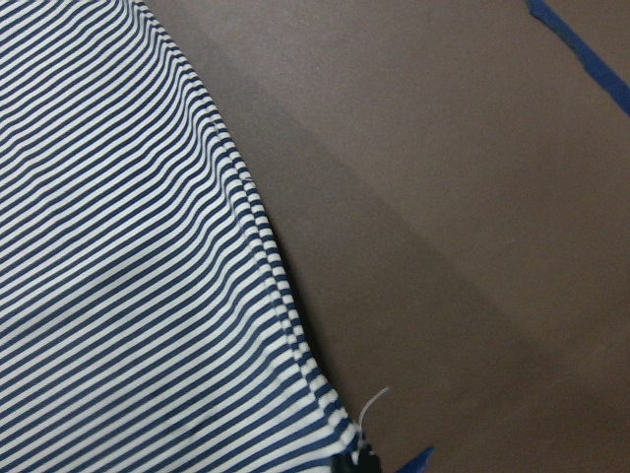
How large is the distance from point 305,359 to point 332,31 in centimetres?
17.7

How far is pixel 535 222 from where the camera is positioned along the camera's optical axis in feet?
0.731

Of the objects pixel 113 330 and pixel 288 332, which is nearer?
pixel 288 332

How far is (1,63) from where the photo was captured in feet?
0.894

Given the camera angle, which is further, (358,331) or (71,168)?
(71,168)

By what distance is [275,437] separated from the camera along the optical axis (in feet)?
0.639

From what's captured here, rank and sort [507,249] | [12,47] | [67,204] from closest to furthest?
[507,249]
[67,204]
[12,47]

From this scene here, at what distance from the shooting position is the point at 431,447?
212mm

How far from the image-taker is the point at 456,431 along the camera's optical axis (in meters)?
0.212

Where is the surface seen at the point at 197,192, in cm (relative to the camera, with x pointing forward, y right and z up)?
(23.6, -6.2, 2.2)

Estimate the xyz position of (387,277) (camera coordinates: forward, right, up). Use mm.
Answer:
(228, 36, -21)

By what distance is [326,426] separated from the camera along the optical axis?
0.181m

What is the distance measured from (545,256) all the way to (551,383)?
0.059 metres

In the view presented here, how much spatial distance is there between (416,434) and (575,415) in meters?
0.072

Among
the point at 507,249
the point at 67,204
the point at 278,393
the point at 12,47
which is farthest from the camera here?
the point at 12,47

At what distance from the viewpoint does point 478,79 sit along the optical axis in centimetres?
23.8

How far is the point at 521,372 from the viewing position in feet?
0.698

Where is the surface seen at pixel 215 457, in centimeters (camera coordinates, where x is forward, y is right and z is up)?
(20.5, -4.6, -10.0)

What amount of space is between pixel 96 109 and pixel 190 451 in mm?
189

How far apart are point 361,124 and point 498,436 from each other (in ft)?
0.544

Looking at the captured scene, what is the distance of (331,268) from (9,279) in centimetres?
17.5

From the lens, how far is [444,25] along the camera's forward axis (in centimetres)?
24.5

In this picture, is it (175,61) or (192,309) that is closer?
(192,309)
